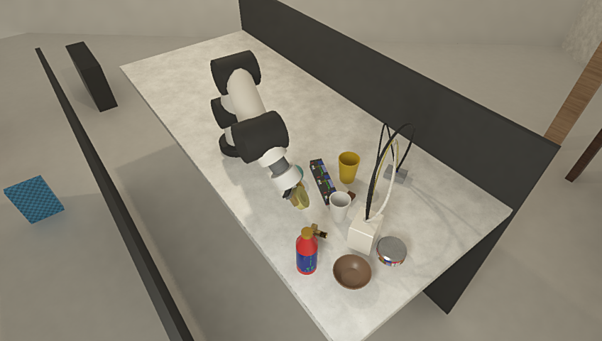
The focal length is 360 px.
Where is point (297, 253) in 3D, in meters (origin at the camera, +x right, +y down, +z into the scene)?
(-0.010, 0.222, 0.947)

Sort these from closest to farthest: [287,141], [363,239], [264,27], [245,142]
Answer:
1. [245,142]
2. [287,141]
3. [363,239]
4. [264,27]

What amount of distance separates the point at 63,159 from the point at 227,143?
1799 millimetres

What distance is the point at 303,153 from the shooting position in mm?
1354

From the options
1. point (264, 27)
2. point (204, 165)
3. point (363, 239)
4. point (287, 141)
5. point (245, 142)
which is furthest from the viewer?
point (264, 27)

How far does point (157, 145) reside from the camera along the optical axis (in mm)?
2591

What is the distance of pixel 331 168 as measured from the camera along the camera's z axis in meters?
1.298

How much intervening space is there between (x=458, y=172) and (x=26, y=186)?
217.8 cm

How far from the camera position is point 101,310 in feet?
5.659

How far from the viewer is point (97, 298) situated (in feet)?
5.802

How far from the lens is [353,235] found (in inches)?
39.64

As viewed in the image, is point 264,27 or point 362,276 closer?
point 362,276

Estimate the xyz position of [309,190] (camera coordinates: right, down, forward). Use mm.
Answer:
(30, 69, 1219)

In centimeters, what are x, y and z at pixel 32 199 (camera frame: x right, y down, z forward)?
(-151.7, 16.2, 200.7)

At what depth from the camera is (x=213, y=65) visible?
1047mm

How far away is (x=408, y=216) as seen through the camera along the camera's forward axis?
1139 millimetres

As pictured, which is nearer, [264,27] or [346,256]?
[346,256]

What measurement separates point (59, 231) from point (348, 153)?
181.2cm

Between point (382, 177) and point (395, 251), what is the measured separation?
0.328 meters

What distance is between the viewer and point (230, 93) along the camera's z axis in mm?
1009

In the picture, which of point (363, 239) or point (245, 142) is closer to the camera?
point (245, 142)

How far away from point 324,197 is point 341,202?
66mm

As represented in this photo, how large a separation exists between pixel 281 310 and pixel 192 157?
87.8cm
